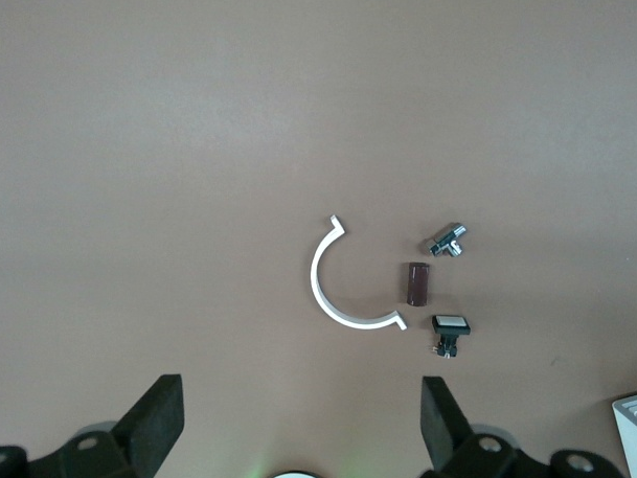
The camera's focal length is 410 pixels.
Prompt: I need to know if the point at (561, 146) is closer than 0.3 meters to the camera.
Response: no

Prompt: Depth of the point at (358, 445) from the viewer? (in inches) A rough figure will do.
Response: That's 26 inches.

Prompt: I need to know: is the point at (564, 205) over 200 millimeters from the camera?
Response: yes

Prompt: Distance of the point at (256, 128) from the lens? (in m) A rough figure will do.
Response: About 0.59 meters.

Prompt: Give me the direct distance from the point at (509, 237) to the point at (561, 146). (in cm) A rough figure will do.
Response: It's about 14 centimeters.

